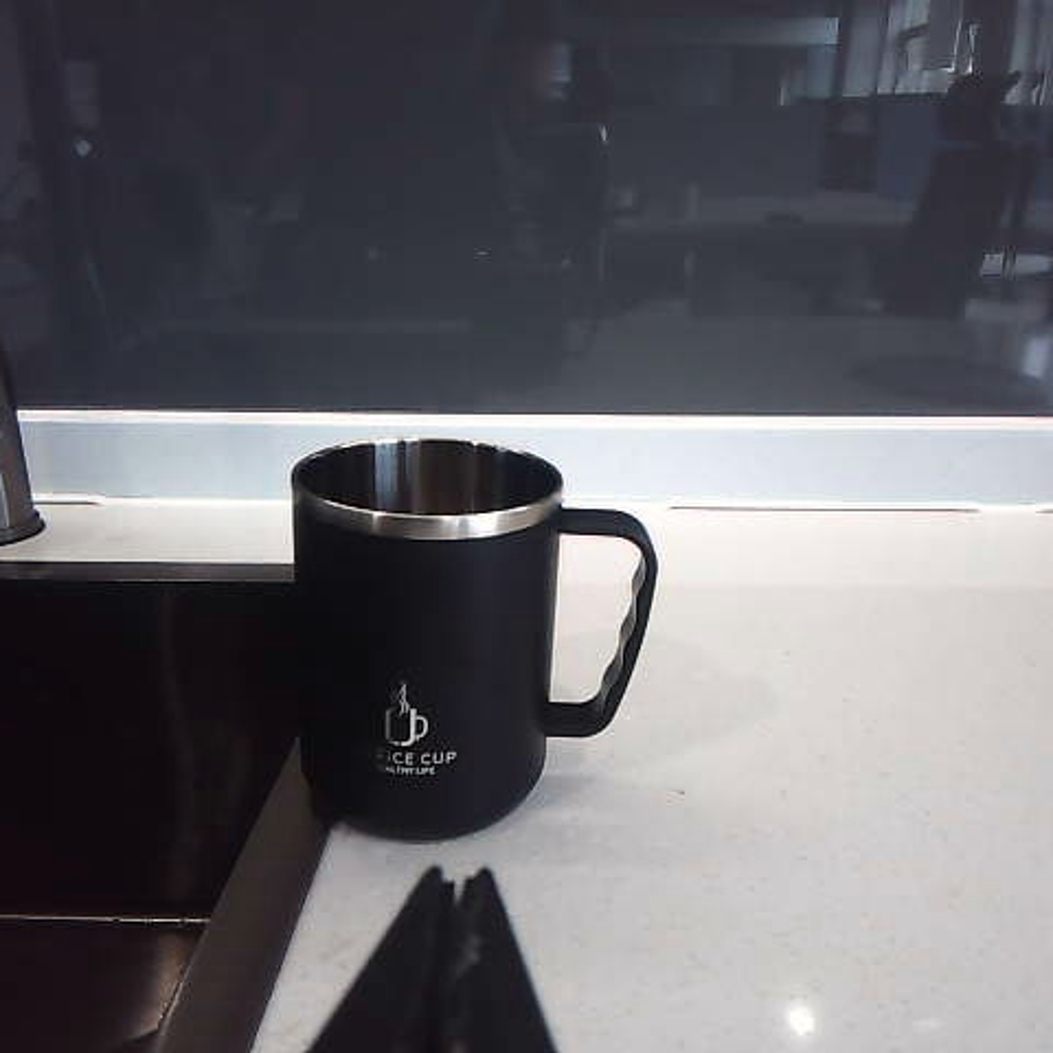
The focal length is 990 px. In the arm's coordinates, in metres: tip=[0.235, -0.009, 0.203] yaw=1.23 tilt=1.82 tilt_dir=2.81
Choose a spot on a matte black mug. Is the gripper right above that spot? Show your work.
Matte black mug: pixel (428, 637)
Going straight down, the gripper lands: below the image
Gap right in the image ≈ -0.031 m
Gap up in the image ≈ 0.179 m
Image right, in the arm's axes = (cos(yaw), sin(yaw)) = (cos(1.23), sin(1.23)) = (0.334, 0.942)
Image up, in the arm's axes = (-sin(yaw), cos(yaw)) = (-0.942, 0.334)
Move = gap right · image right + gap up · image up = -0.031 · (0.334, 0.942) + 0.179 · (-0.942, 0.334) = (-0.179, 0.031) m
Target = tip + move = (0.235, -0.009) + (-0.179, 0.031) = (0.056, 0.022) m
Distance to move = √((-0.179)² + 0.031²) = 0.182 m
Lined up (within 0.02 m)? 0.182 ≥ 0.02, so no
